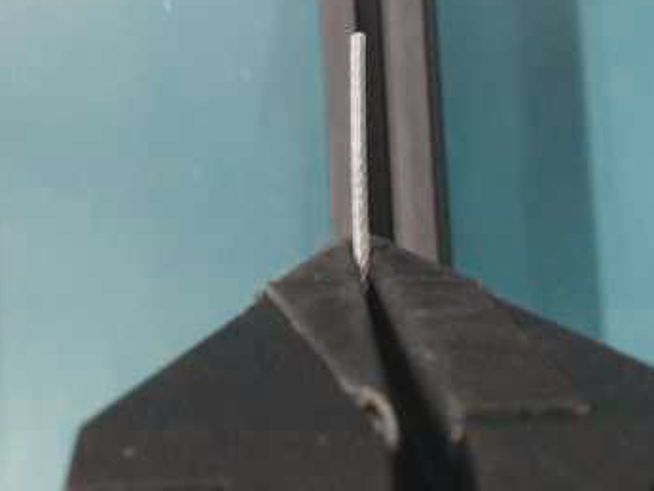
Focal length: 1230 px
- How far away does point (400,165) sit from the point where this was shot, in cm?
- Approx. 22.5 centimeters
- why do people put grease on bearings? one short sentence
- Grease reduces friction and wear between the moving parts.
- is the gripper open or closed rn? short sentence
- The gripper is closed on a thin piece at its tips.
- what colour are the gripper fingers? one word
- Black
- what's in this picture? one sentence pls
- A thin, pale rod-like piece sits at the tips of a dark gripper, with a long grooved bar and a smooth surface behind it.
